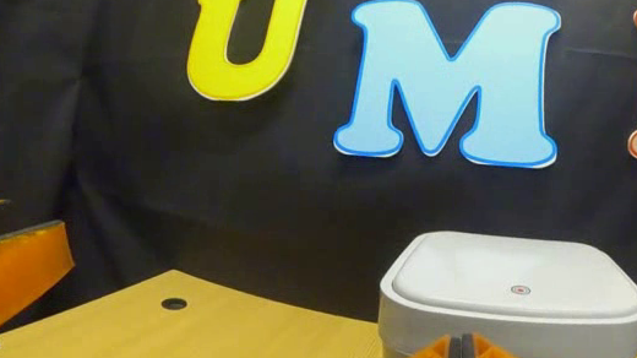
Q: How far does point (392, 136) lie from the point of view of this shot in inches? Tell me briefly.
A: 23.8 inches.
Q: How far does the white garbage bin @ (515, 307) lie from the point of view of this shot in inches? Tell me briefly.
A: 8.5 inches.
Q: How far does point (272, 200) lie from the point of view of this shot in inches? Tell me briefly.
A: 29.0 inches.
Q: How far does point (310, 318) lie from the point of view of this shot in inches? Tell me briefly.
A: 27.8 inches.
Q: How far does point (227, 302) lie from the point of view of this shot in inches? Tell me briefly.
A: 29.6 inches.
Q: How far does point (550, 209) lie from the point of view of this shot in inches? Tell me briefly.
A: 20.9 inches.
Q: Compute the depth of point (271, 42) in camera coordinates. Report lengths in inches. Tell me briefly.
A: 27.3 inches from the camera.
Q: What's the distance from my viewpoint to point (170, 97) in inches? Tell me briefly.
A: That's 31.9 inches.
